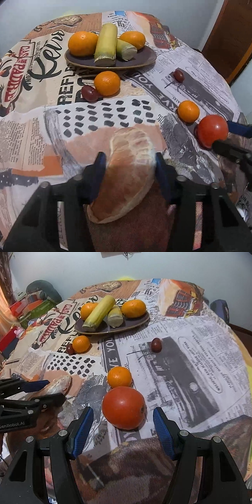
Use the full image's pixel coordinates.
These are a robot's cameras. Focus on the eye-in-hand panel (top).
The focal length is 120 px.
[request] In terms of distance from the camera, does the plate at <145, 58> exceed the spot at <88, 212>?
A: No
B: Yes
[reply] B: Yes
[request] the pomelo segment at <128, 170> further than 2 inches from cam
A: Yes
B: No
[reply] A: Yes
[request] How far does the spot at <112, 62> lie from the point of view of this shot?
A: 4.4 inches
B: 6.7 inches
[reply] B: 6.7 inches
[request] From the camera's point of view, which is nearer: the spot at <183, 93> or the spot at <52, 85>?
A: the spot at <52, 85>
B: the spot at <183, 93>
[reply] A: the spot at <52, 85>
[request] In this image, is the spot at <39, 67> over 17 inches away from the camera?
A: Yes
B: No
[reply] B: No
